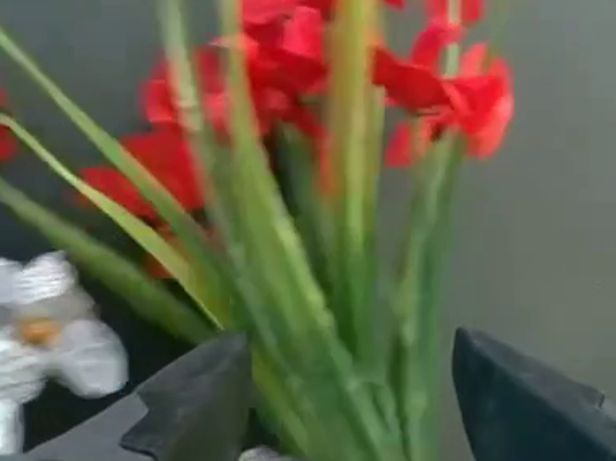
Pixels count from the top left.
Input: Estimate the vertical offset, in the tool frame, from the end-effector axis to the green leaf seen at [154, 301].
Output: 0.009 m up
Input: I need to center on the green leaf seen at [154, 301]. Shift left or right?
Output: left
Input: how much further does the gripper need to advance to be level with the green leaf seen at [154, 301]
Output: roughly 0.006 m
